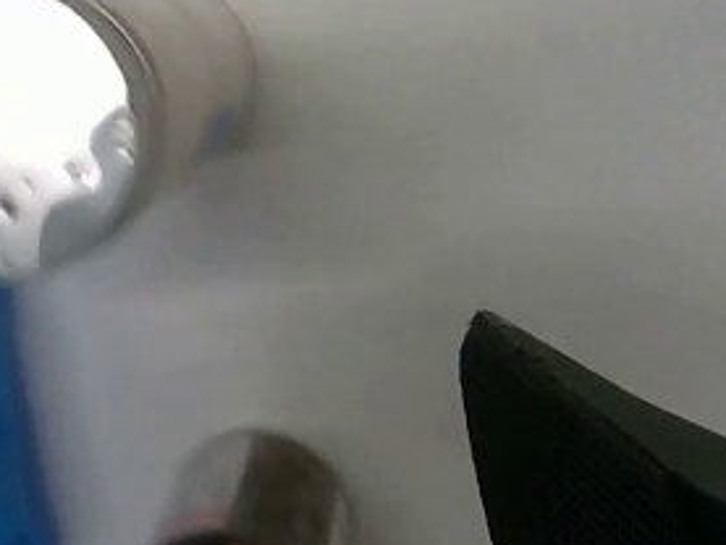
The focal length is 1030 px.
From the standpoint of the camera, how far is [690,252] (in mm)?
333

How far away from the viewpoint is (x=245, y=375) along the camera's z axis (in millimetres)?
349

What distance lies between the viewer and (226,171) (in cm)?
33.1

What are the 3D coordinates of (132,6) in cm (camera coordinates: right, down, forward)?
(-4.8, -5.5, 20.6)

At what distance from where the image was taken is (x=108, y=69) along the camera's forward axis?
0.176 metres

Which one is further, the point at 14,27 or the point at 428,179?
the point at 428,179

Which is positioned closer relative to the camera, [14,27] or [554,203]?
[14,27]

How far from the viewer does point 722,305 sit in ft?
1.107

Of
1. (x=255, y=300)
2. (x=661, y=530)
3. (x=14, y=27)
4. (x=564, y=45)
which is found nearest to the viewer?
(x=661, y=530)

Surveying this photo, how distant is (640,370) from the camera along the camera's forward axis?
1.128 feet

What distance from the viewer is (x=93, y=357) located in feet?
1.148

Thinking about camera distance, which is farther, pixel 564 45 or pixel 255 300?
pixel 255 300

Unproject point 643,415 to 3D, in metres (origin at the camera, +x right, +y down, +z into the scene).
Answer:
(0.027, 0.014, 0.107)

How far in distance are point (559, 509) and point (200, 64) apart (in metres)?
0.153

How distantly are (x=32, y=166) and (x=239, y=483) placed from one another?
16.2 centimetres

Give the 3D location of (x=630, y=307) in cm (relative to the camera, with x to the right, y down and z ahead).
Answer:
(8.2, 1.1, 33.9)

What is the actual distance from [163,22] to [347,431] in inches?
6.97

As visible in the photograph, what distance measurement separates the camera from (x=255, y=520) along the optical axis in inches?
11.65

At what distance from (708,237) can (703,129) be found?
0.109 feet

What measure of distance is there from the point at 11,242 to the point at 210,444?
0.595 ft

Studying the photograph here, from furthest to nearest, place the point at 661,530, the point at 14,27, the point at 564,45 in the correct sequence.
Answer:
the point at 564,45 > the point at 14,27 > the point at 661,530

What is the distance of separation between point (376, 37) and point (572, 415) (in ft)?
0.746

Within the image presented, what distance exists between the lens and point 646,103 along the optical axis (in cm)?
32.2
